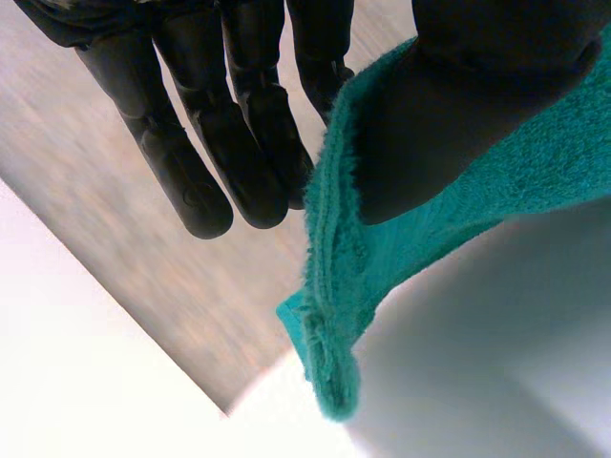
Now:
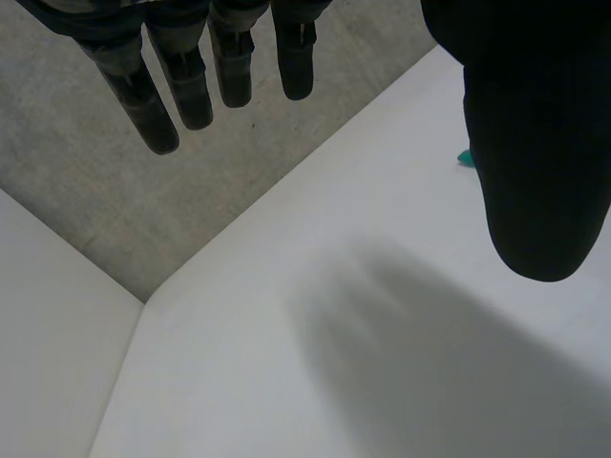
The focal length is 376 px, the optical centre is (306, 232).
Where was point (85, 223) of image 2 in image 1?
[175, 324]
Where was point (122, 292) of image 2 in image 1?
[205, 400]
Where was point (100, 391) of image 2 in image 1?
out of view
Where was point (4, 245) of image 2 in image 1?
[99, 348]
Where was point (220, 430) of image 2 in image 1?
out of view
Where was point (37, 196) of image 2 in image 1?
[134, 295]
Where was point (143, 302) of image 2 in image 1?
[225, 412]
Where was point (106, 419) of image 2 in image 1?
out of view
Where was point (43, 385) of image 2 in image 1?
out of view
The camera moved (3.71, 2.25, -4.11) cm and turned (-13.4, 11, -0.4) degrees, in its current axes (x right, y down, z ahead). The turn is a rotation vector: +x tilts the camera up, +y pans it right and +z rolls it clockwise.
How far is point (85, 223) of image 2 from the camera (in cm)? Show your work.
Match in image 1: (175, 324)
Lens distortion: small
Corrected for the turn = (175, 324) rotated by (13.4, -11, 0.4) degrees = (92, 237)
Parallax in y = 237 − 223 = 14 px
Pixels from centre = 237 − 232 = 5 px
Depth = (focal length × move down − pixels from centre × move ahead) ÷ parallax = (376 × 2.25 − 5 × (-4.11)) ÷ 14 = (846 − (-20.55)) ÷ 14 = 866.55 ÷ 14 = 61.9 cm
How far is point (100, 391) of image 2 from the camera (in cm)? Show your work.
Match in image 1: out of view, so can't triangulate
Estimated depth ≈ 43.5 cm
